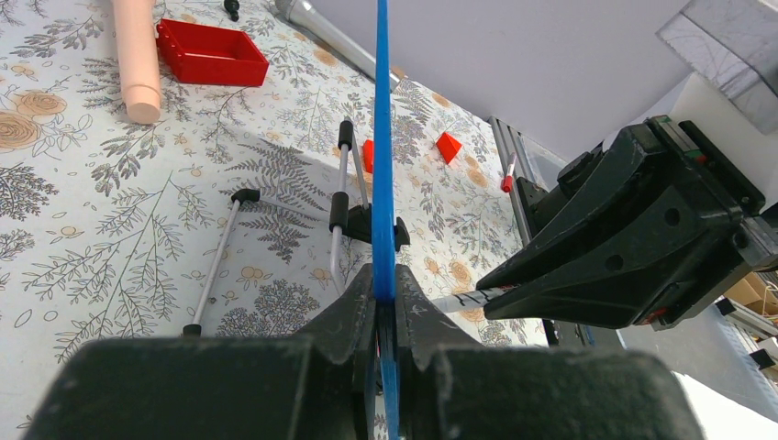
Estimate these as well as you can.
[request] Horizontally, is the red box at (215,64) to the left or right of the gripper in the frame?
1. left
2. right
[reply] 1
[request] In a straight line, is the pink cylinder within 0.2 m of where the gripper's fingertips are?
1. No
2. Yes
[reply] 1
